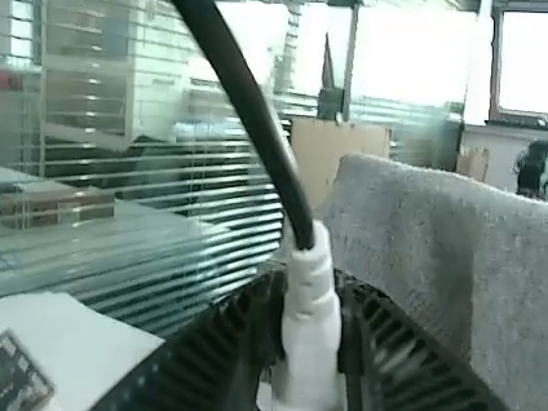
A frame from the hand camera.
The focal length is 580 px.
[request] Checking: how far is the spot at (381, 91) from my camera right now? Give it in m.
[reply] 1.658m.
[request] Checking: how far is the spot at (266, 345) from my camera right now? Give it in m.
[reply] 0.116m.
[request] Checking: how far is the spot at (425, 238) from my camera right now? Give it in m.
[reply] 0.466m.
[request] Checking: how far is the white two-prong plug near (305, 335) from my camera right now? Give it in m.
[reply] 0.116m.
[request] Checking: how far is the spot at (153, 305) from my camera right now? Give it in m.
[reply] 1.062m.
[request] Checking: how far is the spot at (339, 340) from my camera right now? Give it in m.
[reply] 0.119m.
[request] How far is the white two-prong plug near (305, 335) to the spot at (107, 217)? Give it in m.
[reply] 0.925m.
